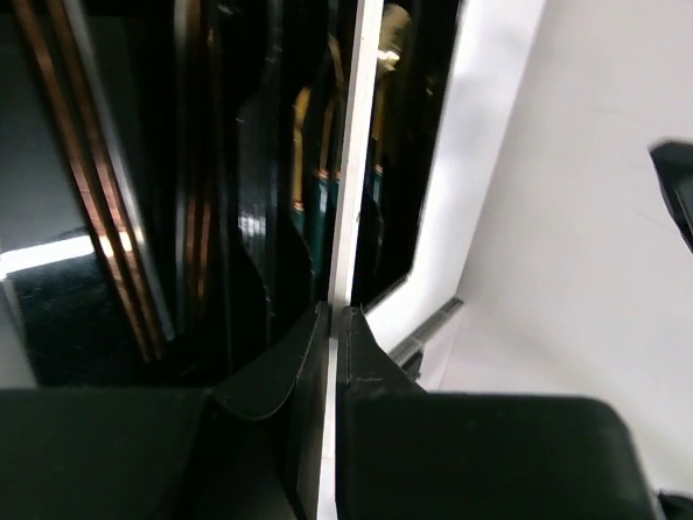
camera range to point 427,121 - 34.8 cm
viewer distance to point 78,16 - 16.2 cm
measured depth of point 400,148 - 36.8 cm
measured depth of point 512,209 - 77.4 cm
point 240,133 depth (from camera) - 23.3 cm
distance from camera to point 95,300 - 21.0 cm
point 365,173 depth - 34.6 cm
